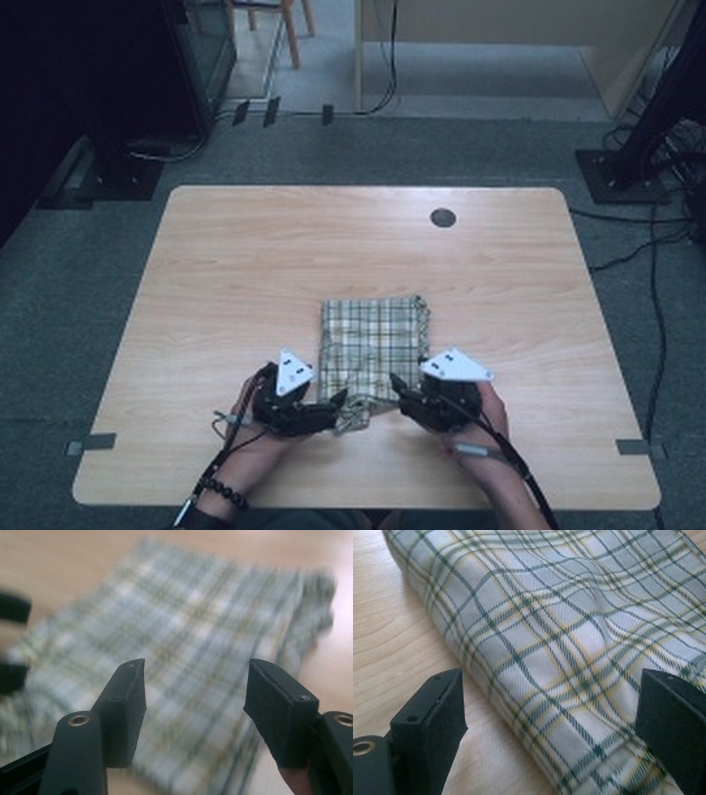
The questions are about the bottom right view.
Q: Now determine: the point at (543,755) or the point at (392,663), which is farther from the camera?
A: The point at (392,663).
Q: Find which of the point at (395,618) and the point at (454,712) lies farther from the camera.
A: The point at (395,618).
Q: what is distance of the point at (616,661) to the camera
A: 103 millimetres.
